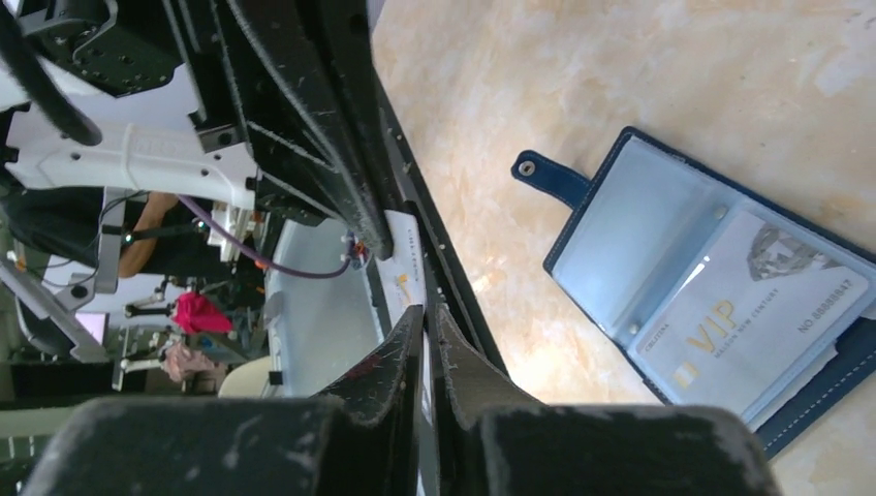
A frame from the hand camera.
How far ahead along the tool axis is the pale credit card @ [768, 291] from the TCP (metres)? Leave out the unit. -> 0.025
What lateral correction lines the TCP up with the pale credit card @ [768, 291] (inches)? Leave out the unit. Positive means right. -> 5.6
